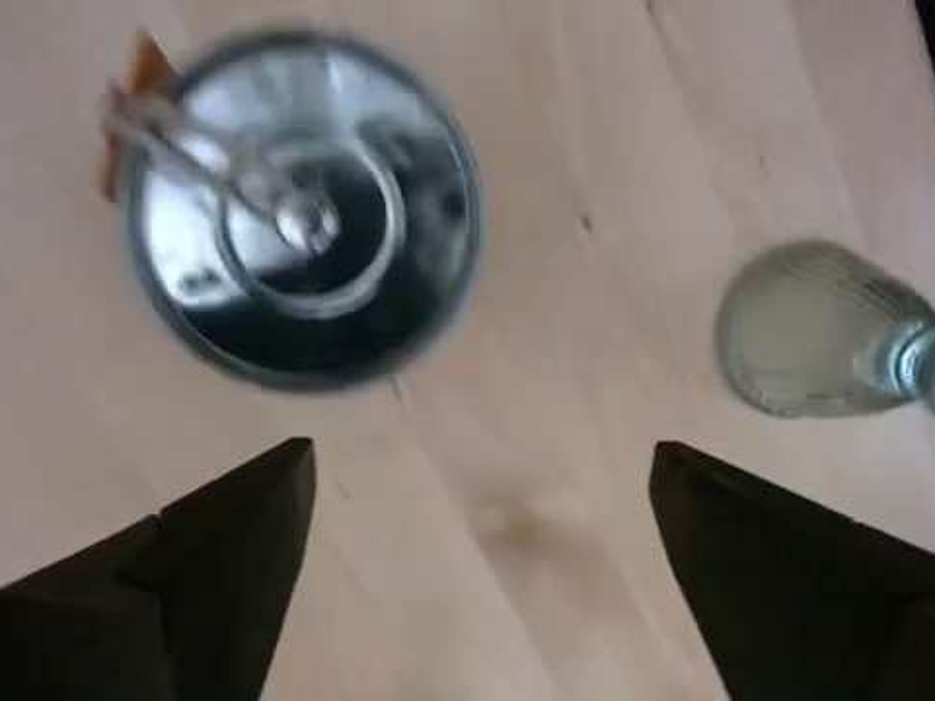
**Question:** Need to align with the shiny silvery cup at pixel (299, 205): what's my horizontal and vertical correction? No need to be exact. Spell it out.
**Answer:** left thirty-six millimetres, up forty millimetres

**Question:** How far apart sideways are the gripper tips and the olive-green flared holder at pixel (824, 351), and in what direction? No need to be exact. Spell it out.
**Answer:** right one hundred twenty-nine millimetres

